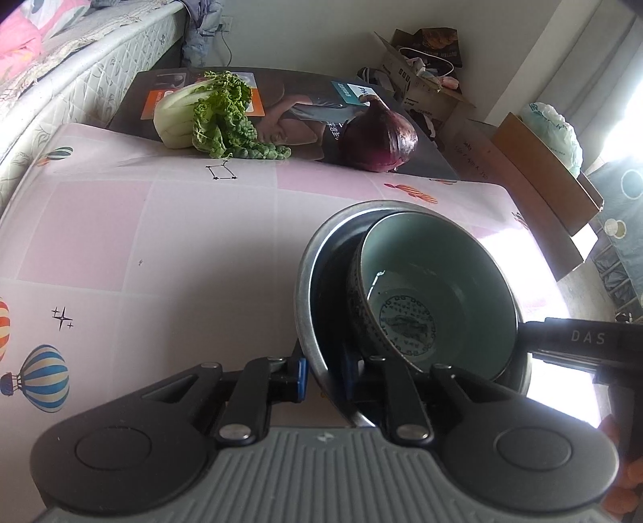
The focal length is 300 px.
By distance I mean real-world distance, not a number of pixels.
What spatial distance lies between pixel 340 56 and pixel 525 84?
941 millimetres

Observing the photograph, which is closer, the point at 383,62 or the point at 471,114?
the point at 471,114

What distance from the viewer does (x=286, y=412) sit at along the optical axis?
0.517ft

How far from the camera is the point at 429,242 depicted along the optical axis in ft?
0.658

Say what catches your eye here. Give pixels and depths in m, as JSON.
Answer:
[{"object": "blue-and-white ceramic bowl", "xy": [438, 290], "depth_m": 0.205}, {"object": "red onion", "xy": [380, 139], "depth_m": 0.334}, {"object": "pink patterned tablecloth", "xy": [161, 250], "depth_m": 0.186}, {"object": "metal bowl", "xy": [310, 290], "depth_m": 0.144}, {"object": "leafy cabbage", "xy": [209, 115], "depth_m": 0.269}]

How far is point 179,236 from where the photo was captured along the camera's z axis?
7.71 inches

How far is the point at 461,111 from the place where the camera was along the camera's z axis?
3.882 feet

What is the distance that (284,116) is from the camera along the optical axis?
414 mm

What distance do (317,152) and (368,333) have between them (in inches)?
12.34

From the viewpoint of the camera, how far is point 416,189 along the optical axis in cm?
32.9

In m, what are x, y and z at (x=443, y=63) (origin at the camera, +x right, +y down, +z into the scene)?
(0.567, -1.005, 1.083)

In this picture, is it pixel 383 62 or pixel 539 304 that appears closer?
pixel 539 304

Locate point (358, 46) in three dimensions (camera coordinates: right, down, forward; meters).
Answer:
(0.183, -1.206, 1.238)

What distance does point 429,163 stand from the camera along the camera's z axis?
0.453 metres

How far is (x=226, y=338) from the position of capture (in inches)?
6.70

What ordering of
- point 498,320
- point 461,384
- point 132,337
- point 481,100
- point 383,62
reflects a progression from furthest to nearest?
point 383,62
point 481,100
point 498,320
point 132,337
point 461,384

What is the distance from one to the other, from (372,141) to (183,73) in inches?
15.55

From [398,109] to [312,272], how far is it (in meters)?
0.559
